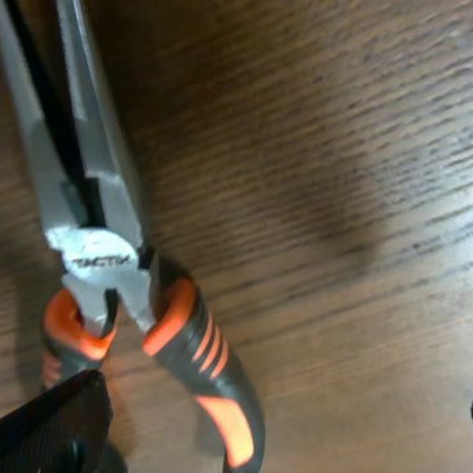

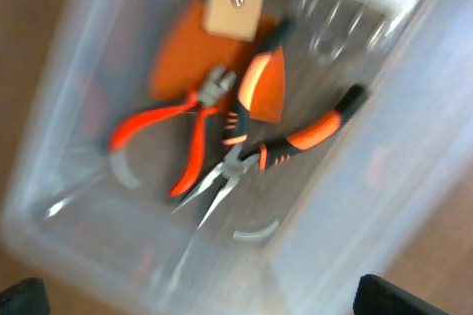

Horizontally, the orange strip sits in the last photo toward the right.
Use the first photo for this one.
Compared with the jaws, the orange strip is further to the left in the image.
